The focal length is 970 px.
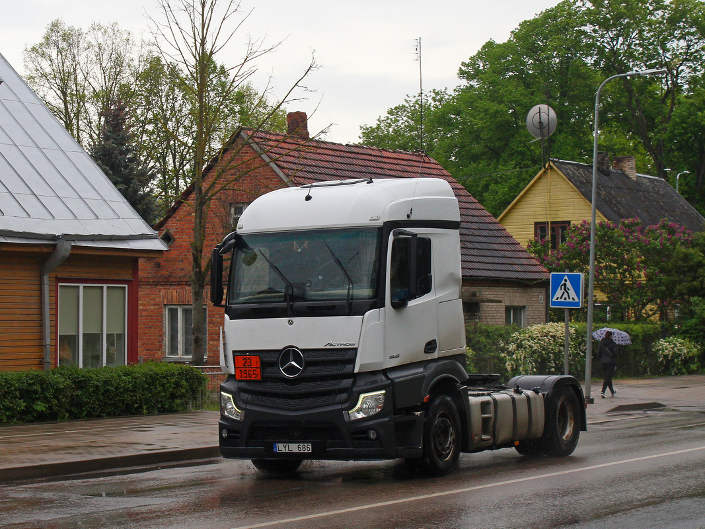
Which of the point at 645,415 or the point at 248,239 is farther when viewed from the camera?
the point at 645,415

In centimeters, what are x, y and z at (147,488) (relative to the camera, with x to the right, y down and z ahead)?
(-226, 246, 1066)

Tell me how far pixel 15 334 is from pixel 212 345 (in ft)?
29.4

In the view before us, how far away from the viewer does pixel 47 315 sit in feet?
58.6

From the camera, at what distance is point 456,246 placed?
12.0m

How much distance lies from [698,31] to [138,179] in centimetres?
3245

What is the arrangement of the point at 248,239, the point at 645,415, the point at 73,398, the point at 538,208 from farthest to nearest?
the point at 538,208 → the point at 645,415 → the point at 73,398 → the point at 248,239

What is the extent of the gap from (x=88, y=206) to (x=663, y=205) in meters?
37.3

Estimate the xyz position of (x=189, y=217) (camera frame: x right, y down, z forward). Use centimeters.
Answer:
(-463, -134, 2746)

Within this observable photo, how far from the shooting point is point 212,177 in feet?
92.1

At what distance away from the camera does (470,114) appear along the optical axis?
55.2 meters

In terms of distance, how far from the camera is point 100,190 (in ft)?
65.8

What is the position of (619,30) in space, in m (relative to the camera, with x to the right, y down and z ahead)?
(15.02, -13.18, 54.54)

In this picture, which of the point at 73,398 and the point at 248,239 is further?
the point at 73,398

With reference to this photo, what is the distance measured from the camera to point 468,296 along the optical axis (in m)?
27.2

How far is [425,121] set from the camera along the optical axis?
62605mm

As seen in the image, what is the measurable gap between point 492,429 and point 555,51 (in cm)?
4467

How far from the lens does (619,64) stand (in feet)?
180

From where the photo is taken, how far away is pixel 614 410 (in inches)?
845

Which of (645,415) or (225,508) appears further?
(645,415)

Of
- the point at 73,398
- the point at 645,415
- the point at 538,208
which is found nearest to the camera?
the point at 73,398

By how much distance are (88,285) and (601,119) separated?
4388 centimetres

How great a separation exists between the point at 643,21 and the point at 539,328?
108ft
